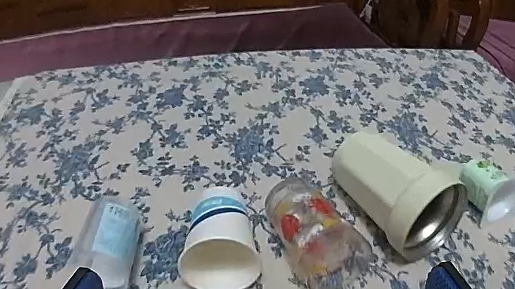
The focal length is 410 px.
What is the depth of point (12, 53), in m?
1.081
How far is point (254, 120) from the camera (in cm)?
57.7
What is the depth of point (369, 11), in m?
1.252
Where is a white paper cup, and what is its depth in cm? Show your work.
Location: (220, 259)
Endpoints: (183, 249), (252, 232)
Apparent span = √((252 - 183)² + (249 - 232)²) = 71 px
Actual span ≈ 5.9 cm
Depth = focal length · actual span / apparent span = 410 · 5.9 / 71 = 34.1 cm
